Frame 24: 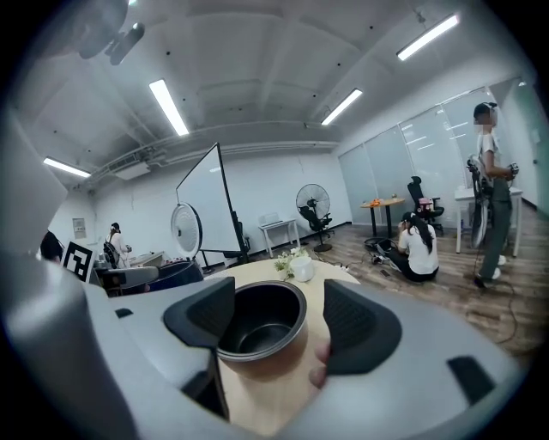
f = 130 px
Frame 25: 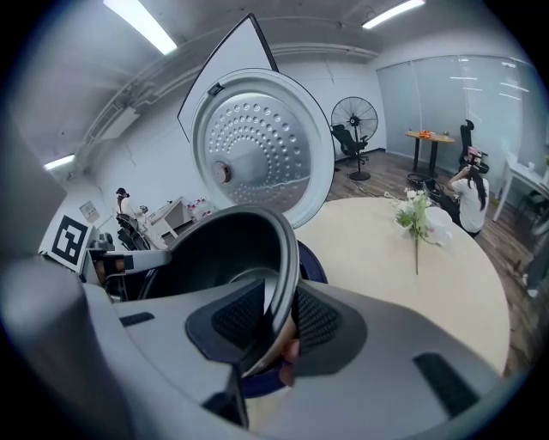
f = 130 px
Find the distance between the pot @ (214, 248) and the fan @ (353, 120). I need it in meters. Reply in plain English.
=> The Euclidean distance from the pot @ (214, 248) to the fan @ (353, 120) measures 2.57 meters.
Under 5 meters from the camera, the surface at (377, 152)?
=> Yes
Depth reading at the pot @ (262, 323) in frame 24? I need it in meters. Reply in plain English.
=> The pot @ (262, 323) in frame 24 lies at roughly 0.32 meters from the camera.
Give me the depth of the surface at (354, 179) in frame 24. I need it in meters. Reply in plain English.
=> Along the camera's viewing axis, the surface at (354, 179) in frame 24 is 3.60 meters out.
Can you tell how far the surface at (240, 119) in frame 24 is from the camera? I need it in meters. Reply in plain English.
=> The surface at (240, 119) in frame 24 is at a depth of 2.96 meters.
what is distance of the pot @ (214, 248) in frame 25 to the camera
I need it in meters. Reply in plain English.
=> From where the picture was taken, the pot @ (214, 248) in frame 25 is about 0.19 meters away.
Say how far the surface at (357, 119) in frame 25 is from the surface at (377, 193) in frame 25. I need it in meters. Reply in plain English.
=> The segment joining the surface at (357, 119) in frame 25 and the surface at (377, 193) in frame 25 has a length of 1.27 meters.
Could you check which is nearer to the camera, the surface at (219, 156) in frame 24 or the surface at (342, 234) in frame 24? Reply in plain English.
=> When the surface at (219, 156) in frame 24 and the surface at (342, 234) in frame 24 are compared by distance to the camera, the closer is the surface at (219, 156) in frame 24.
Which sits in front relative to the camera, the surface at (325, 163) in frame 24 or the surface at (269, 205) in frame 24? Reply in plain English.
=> When the surface at (325, 163) in frame 24 and the surface at (269, 205) in frame 24 are compared by distance to the camera, the closer is the surface at (269, 205) in frame 24.
